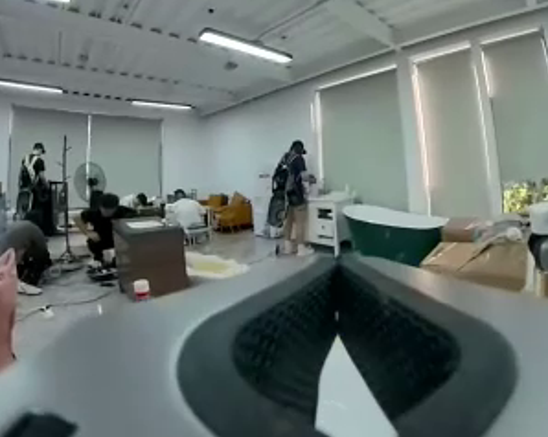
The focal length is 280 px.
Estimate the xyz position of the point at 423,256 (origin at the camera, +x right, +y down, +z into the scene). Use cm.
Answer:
(147.0, 45.1, 261.9)

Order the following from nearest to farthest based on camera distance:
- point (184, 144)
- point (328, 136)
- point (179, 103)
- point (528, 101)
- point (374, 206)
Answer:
point (528, 101), point (374, 206), point (328, 136), point (179, 103), point (184, 144)

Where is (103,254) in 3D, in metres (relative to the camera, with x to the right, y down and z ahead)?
(-2.204, 0.561, 3.600)

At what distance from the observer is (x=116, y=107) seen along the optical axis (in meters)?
4.863

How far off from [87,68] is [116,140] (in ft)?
5.469

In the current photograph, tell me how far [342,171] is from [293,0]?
2.558 m

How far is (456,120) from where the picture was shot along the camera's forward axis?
2.666 meters

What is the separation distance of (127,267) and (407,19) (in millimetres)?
3803

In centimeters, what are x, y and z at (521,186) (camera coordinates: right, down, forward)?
(266.5, -16.3, 232.5)

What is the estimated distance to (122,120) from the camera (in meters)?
5.078

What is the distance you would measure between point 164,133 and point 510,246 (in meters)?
5.786

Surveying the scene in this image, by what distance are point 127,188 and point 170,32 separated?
142.67 inches

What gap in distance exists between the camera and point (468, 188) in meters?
2.775

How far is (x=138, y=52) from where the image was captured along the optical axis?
320.5 centimetres

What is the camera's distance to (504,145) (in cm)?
234.2

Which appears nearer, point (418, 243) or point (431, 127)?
point (418, 243)

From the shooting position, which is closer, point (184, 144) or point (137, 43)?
point (137, 43)

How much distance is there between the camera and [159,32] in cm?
272.2

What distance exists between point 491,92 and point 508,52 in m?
0.521

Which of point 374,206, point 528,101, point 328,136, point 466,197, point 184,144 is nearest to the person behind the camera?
point 528,101

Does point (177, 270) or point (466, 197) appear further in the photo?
point (466, 197)

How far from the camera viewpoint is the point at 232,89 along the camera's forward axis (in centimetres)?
502.0

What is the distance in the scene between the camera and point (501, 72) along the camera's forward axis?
211.3 cm
